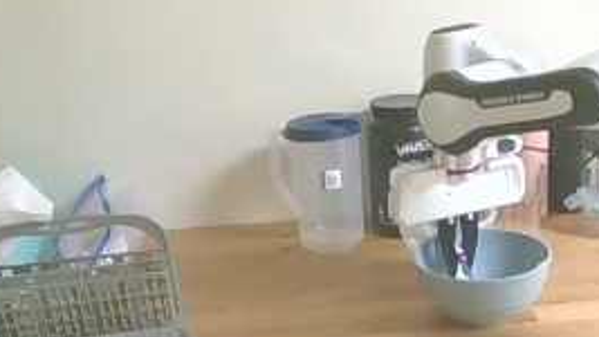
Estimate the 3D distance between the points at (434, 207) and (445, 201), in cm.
1.8
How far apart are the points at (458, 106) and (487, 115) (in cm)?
3.9
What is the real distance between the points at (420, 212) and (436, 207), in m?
0.024
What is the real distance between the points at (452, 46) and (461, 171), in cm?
17.0
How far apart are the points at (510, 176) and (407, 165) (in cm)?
15.7
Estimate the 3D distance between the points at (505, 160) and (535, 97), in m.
0.273
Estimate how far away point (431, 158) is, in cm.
118.4
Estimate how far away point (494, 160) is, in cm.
120.4
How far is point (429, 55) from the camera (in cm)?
113.0
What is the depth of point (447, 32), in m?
1.109
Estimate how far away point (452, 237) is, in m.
1.244
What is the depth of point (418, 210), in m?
1.194
